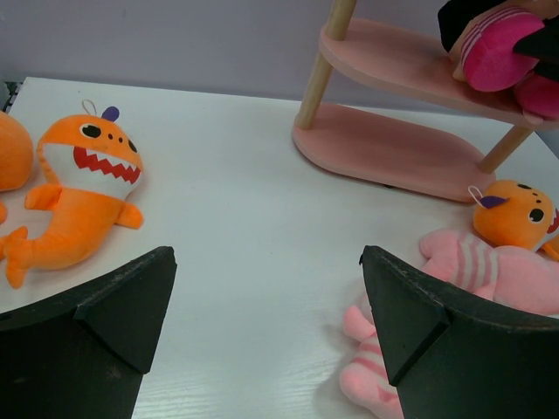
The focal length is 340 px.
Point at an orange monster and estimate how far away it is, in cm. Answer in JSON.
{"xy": [92, 166], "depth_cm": 40.2}
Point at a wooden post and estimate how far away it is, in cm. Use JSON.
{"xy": [320, 63], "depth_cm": 50.8}
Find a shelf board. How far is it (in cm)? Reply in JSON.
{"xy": [400, 61], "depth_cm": 47.4}
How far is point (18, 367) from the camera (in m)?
0.06
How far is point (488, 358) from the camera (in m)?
0.06
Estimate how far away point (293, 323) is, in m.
0.42
